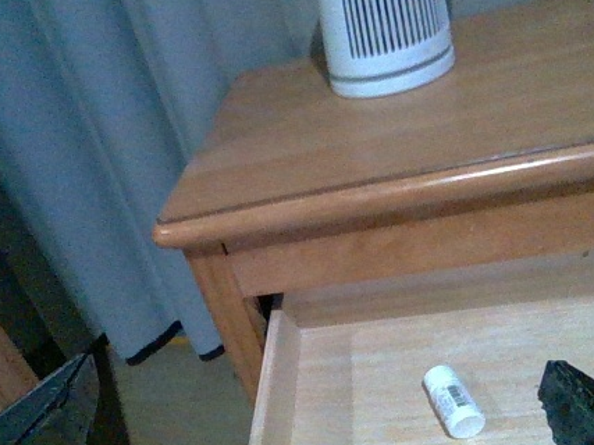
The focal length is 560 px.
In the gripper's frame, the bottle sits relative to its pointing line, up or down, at 25 centimetres down.
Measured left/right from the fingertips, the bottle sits 14 centimetres right.
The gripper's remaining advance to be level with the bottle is 25 centimetres.
